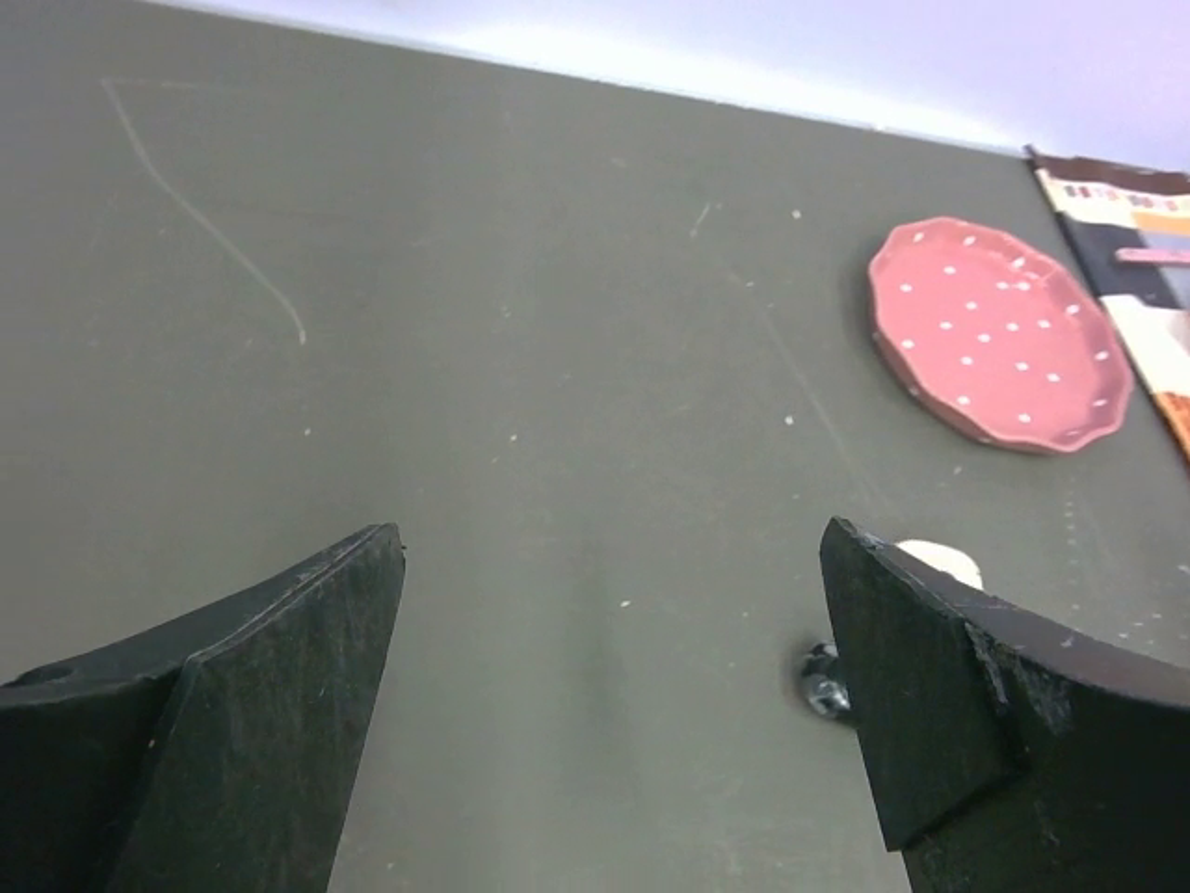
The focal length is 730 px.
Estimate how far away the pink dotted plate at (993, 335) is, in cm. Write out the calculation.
Physical span ≈ 19.5 cm
Opposite edges: (874, 257), (1122, 422)
Span in pixels = √((1122 - 874)² + (422 - 257)²) = 298 px
Depth = focal length · physical span / span in pixels = 730 · 19.5 / 298 = 47.8 cm
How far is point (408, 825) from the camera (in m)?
0.296
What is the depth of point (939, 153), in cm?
62.5
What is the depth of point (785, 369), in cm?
46.2
